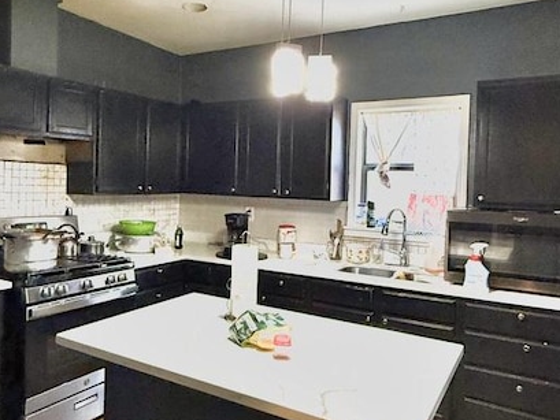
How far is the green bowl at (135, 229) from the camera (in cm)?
397.1
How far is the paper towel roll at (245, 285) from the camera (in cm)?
191.6
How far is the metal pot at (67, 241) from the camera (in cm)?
326.7
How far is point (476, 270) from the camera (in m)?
2.931
